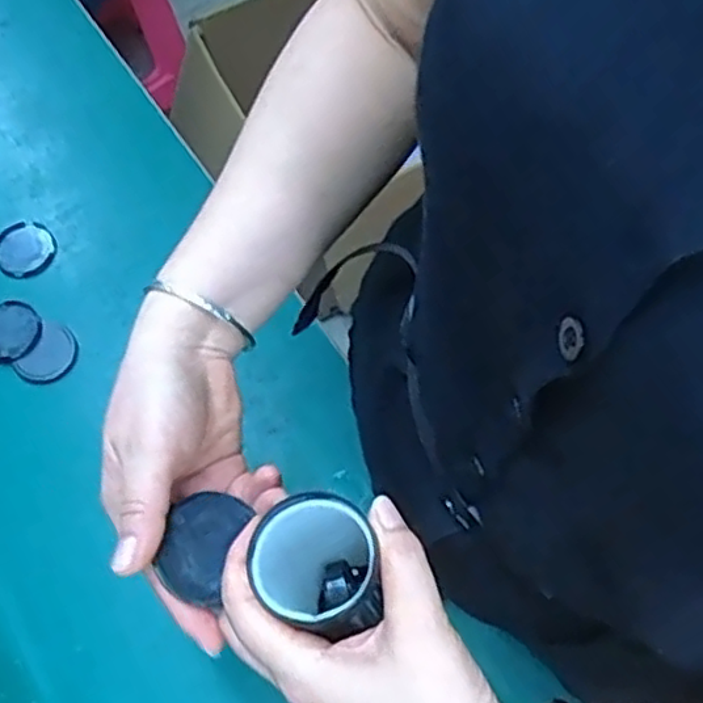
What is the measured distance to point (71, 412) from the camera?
23.63 inches

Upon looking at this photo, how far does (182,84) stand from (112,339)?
2.296 feet

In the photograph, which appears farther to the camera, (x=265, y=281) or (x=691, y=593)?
(x=265, y=281)

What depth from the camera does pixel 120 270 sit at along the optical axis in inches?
25.69

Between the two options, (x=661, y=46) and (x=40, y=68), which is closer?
(x=661, y=46)

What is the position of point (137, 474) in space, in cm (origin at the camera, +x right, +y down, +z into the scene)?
(-9.2, 5.2, 33.3)

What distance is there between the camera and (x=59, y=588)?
541 mm

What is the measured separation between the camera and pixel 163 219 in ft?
2.231

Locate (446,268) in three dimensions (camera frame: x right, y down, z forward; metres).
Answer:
(0.033, -0.029, 0.281)

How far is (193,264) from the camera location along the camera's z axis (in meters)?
0.380

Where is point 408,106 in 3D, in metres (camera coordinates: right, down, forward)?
(0.027, -0.119, 0.396)

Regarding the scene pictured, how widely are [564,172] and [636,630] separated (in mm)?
178

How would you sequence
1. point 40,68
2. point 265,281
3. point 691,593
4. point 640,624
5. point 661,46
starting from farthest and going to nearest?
1. point 40,68
2. point 265,281
3. point 640,624
4. point 691,593
5. point 661,46

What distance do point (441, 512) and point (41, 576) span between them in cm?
31.5

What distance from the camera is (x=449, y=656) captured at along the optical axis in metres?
0.300

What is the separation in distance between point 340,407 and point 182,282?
0.252m

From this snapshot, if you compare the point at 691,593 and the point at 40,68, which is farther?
the point at 40,68

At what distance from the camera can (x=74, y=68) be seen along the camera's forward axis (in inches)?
29.41

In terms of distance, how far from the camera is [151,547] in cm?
32.9

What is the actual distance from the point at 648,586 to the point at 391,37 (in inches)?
10.30

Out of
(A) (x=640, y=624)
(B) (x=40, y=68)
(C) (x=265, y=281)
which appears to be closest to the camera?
(A) (x=640, y=624)

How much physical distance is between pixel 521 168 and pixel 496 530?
0.181 meters

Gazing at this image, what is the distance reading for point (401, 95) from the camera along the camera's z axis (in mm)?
391
